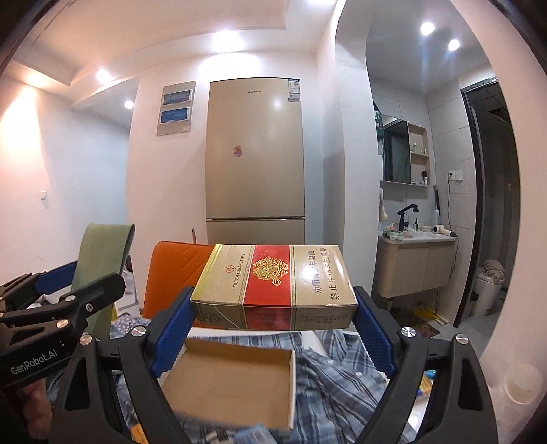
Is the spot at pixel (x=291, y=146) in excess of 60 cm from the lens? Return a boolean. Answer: True
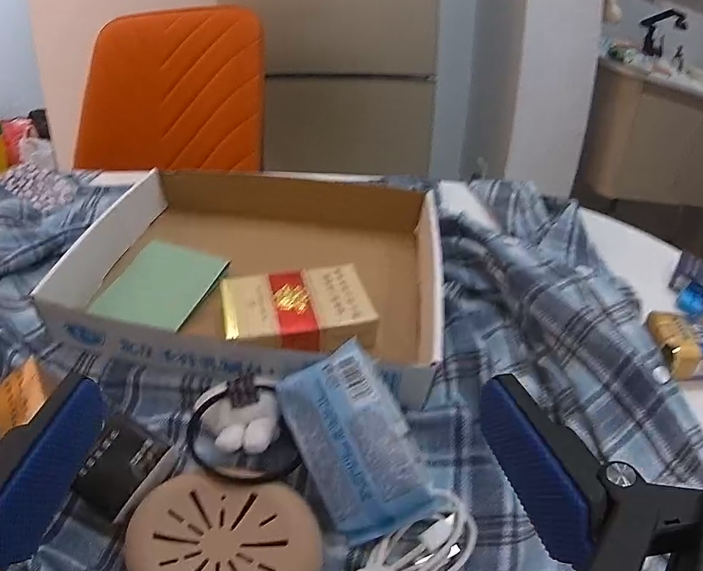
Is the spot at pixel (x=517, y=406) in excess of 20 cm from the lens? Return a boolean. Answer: False
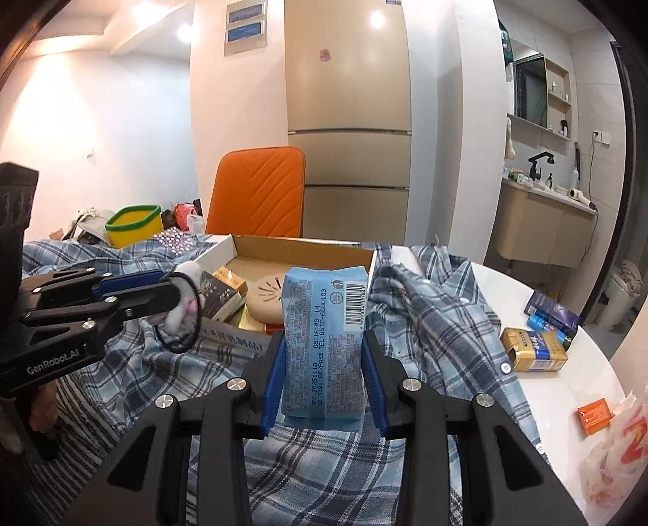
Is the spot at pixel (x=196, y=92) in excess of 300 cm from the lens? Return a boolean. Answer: False
